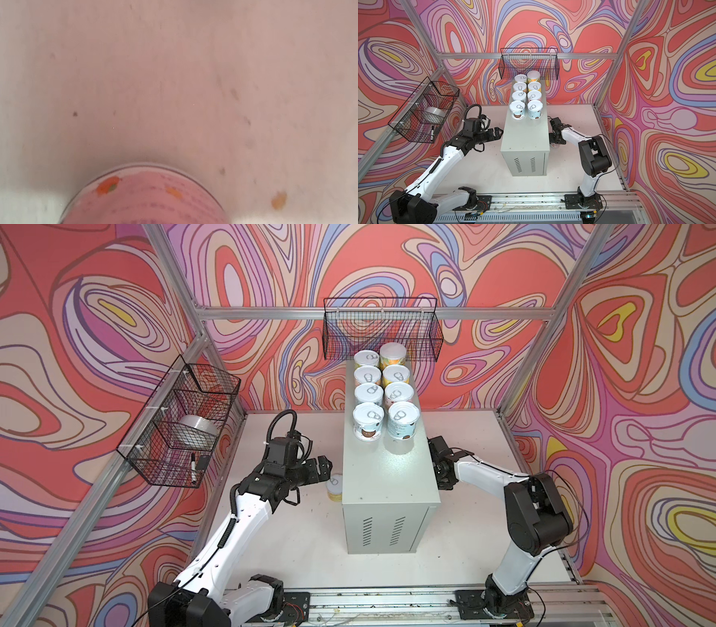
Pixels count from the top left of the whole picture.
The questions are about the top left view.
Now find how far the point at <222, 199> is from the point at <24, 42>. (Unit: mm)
106 millimeters.
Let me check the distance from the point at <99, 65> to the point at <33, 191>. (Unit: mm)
59 millimeters.
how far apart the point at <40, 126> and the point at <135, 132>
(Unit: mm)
41 millimeters.
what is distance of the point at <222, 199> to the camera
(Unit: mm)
123 millimeters.
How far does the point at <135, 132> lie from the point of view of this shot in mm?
115 millimeters.
